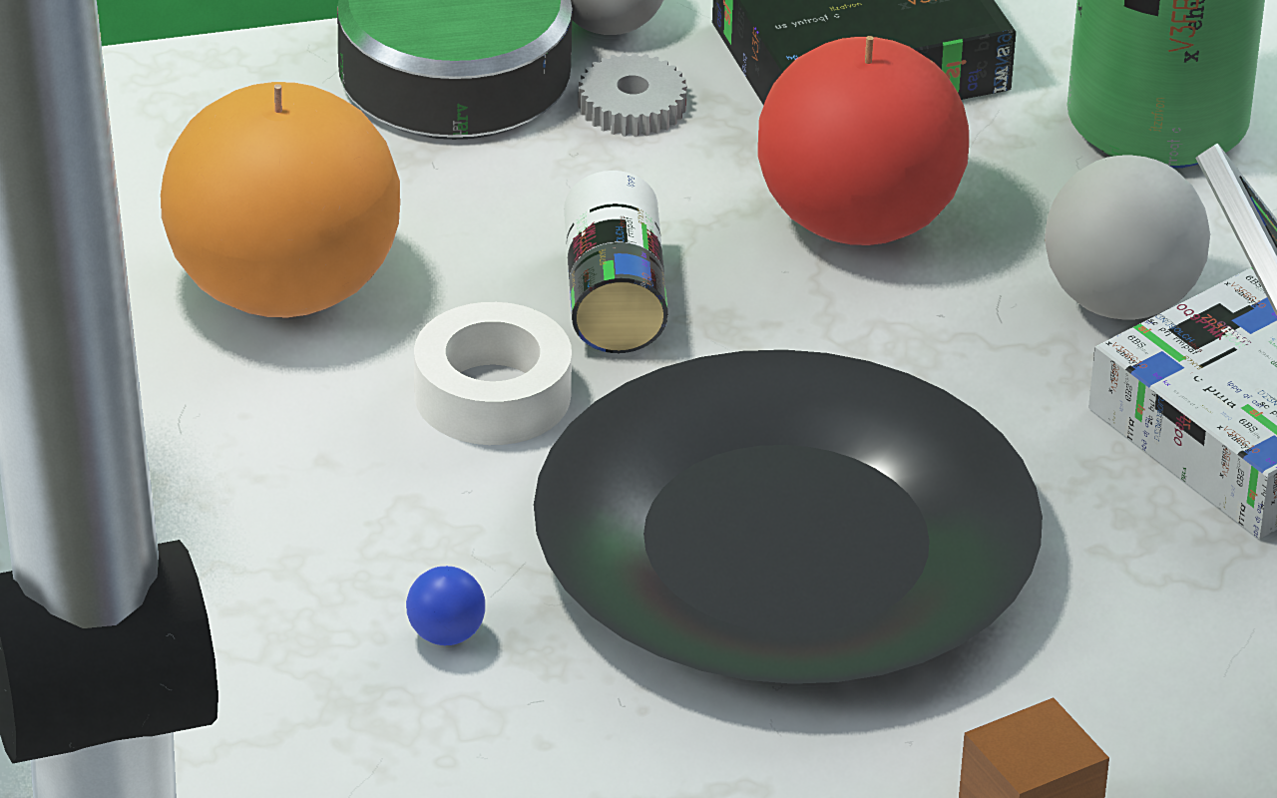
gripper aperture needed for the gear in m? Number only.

0.04

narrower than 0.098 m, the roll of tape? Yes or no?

Yes

